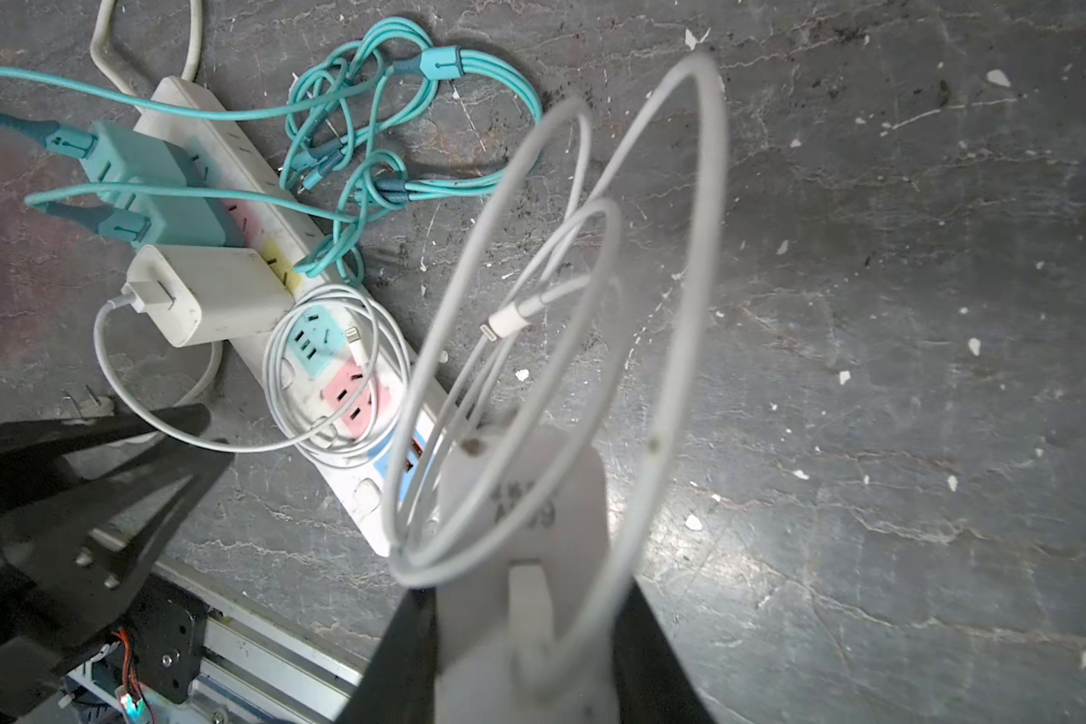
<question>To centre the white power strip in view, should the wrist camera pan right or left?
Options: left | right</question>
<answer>left</answer>
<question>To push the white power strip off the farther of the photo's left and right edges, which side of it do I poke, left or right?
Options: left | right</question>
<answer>left</answer>
